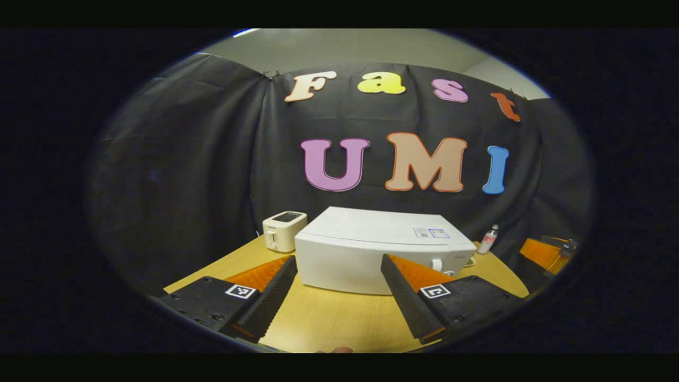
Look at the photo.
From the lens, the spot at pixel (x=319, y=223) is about 42.2 cm away.
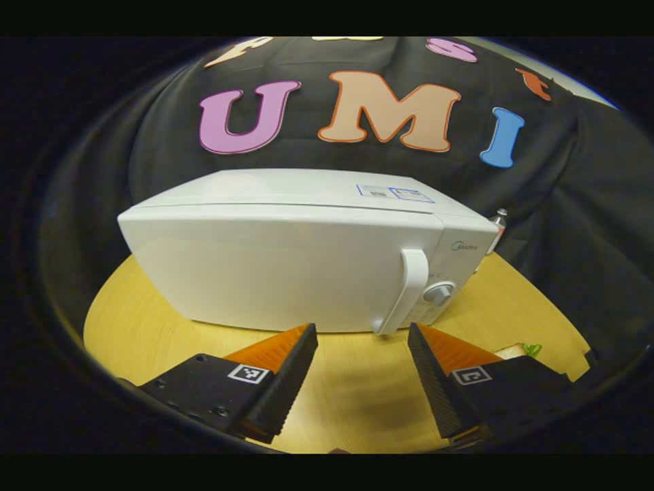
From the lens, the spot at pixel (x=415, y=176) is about 53.5 cm away.
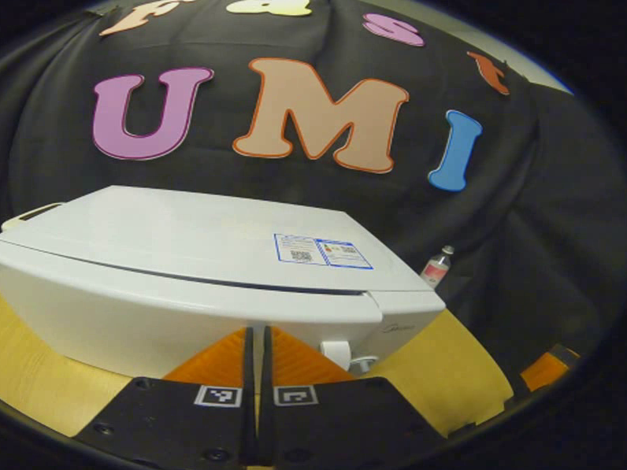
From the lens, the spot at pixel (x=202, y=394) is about 6.3 cm away.
